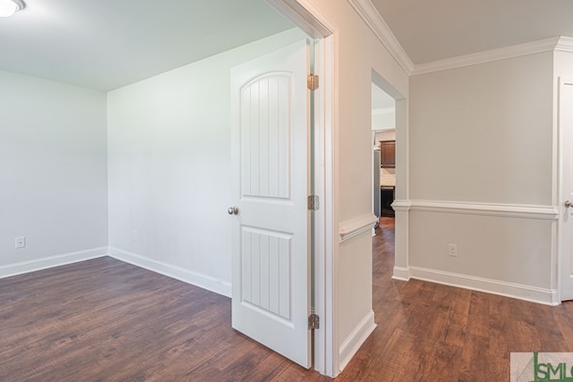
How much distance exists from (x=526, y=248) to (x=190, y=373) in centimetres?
301

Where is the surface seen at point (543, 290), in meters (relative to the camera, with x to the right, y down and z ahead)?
(2.35, 0.91, 2.52)

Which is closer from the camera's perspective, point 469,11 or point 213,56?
point 469,11

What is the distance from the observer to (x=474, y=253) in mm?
2828

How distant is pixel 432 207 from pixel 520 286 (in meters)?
1.04

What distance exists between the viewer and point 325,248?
5.46 feet

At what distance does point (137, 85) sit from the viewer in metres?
3.65

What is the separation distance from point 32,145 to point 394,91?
13.9 ft

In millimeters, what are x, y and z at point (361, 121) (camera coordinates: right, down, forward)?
(543, -499, 1996)

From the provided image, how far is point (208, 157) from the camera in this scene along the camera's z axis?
292 cm

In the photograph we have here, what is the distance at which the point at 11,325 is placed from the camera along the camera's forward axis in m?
2.36

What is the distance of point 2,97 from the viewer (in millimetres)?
3310

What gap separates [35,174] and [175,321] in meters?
2.80

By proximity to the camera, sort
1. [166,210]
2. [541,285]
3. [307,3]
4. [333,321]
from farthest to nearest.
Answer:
[166,210] > [541,285] > [333,321] > [307,3]

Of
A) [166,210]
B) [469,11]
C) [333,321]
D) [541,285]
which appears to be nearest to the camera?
[333,321]

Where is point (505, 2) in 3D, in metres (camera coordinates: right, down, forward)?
(1.53, -1.32, 1.89)

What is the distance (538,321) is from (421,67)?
2544mm

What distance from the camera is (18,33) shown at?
7.98 feet

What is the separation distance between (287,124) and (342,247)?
836 mm

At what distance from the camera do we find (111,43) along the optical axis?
257cm

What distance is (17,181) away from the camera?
3.47m

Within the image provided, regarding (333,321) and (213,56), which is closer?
(333,321)

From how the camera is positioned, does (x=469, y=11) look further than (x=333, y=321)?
Yes
